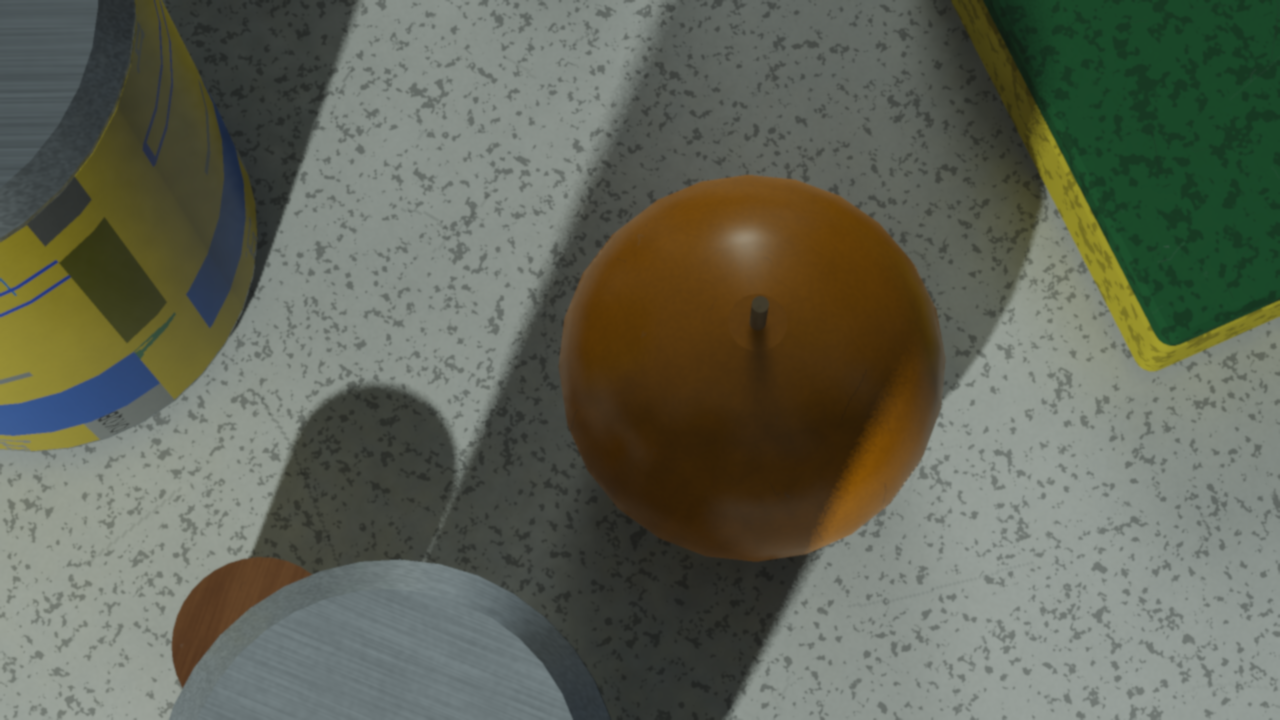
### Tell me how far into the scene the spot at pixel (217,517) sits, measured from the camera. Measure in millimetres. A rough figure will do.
418

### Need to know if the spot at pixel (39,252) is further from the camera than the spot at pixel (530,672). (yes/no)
yes

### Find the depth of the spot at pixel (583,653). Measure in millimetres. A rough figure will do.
412

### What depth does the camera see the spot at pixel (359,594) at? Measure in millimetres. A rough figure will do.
280

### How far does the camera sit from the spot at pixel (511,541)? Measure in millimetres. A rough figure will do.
417

